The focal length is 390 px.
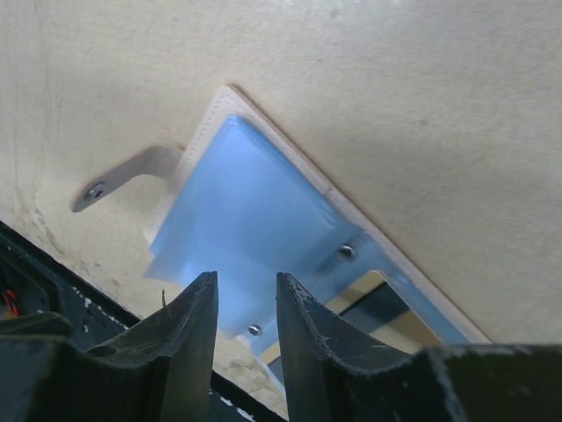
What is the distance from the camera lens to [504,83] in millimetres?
110

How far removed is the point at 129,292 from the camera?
0.251m

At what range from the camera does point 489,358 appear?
33 millimetres

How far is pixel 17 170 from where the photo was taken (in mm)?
273

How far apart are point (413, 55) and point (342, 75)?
2.3cm

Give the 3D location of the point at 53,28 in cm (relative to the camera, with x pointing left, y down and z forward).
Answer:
(11.9, -9.6, 19.6)

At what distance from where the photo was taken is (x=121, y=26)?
17.2cm

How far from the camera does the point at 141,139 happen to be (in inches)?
7.52

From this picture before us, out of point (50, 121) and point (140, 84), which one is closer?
point (140, 84)

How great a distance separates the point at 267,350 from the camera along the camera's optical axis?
0.638 ft

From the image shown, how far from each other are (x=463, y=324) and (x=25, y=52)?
0.260 meters

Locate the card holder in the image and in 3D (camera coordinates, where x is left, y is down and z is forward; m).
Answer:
[248, 205], at (0.014, -0.002, 0.166)

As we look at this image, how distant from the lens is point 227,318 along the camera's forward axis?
195mm

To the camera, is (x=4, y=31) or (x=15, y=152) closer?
(x=4, y=31)

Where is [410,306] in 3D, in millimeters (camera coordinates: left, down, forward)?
(-47, 35, 147)

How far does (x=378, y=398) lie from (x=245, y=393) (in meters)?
0.204

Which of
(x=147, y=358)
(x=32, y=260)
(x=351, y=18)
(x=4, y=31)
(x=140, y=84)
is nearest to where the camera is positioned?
(x=147, y=358)
